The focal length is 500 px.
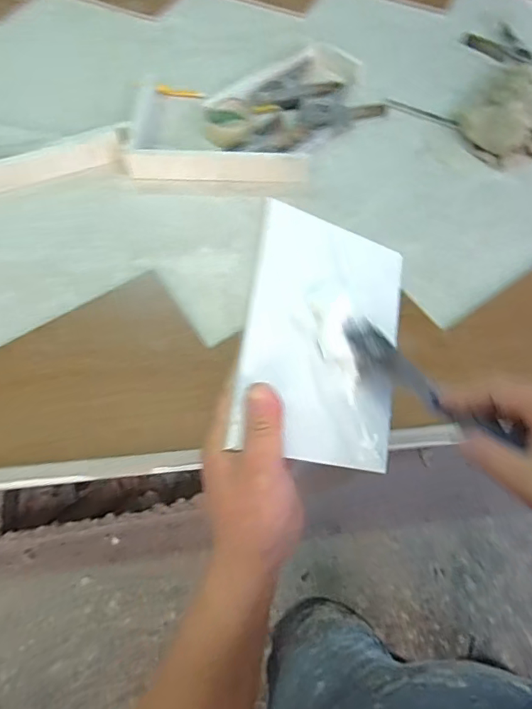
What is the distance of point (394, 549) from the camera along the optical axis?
1409 millimetres

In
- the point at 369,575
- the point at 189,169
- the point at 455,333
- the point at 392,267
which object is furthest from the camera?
the point at 369,575

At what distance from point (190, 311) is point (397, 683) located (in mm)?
480

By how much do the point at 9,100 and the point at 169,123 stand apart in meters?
0.328

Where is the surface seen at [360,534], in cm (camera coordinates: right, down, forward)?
(27.1, 49.8, 142.3)

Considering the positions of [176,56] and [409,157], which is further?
[176,56]

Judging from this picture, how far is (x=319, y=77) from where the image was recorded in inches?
36.10

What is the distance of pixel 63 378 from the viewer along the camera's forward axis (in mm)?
693

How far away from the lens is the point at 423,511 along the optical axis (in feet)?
4.704

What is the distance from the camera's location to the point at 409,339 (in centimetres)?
70.8

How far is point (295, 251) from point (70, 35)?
958 mm

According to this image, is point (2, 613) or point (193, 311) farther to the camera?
point (2, 613)

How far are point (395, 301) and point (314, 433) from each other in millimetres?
134

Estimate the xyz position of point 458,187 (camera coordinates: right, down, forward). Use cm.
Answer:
(33.4, -29.1, 81.2)

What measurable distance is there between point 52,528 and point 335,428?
4.022 feet

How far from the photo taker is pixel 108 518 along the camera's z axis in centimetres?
136.6

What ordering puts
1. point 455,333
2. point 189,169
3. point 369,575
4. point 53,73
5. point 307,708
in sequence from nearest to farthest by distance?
point 307,708, point 455,333, point 189,169, point 53,73, point 369,575

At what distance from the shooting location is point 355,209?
809 mm

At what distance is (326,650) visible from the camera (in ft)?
2.014

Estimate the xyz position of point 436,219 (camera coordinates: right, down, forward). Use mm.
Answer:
(288, -229, 797)

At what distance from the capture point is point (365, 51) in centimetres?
106.9

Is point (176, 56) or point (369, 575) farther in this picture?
point (369, 575)

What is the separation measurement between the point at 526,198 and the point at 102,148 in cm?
72.4
